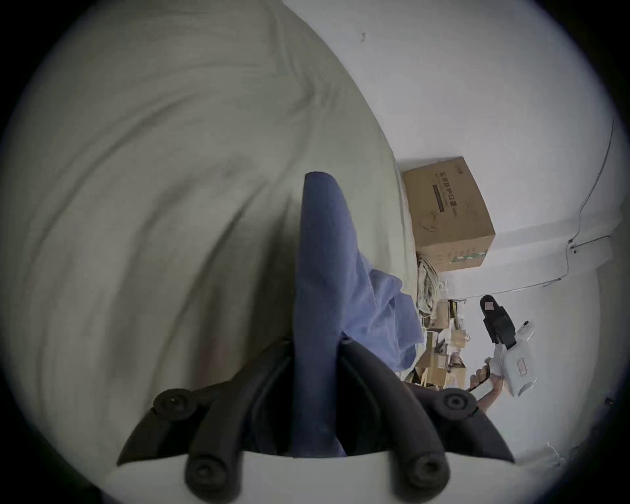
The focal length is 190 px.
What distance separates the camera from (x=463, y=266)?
3.574ft

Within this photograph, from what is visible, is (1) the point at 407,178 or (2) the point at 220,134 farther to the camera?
(1) the point at 407,178

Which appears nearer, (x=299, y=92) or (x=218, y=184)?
(x=218, y=184)

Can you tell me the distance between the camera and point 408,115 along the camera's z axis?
2.495 feet

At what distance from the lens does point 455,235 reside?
82.6 cm

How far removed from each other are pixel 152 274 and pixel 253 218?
0.230ft

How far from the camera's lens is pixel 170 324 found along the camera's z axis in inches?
2.56

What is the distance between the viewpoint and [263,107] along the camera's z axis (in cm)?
13.1

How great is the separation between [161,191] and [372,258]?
0.284 m

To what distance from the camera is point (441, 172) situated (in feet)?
3.241

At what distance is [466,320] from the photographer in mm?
2399

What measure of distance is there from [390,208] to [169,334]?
21.29 inches

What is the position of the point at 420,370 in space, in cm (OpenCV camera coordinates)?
(82.9, 93.2, 113.7)

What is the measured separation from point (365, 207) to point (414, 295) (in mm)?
554

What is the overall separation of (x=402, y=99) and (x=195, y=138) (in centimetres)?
107.9

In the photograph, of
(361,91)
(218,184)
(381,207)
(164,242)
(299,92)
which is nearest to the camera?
(164,242)

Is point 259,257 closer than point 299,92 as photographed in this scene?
Yes

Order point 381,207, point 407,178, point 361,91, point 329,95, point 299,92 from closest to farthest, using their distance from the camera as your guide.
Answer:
point 299,92 < point 329,95 < point 381,207 < point 361,91 < point 407,178

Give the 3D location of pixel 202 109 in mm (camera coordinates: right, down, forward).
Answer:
(-74, -95, 84)

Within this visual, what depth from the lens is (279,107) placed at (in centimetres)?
14.8

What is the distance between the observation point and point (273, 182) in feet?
0.441

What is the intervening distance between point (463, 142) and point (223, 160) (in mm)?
1379

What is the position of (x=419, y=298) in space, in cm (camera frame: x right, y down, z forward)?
(48.3, 21.2, 76.2)
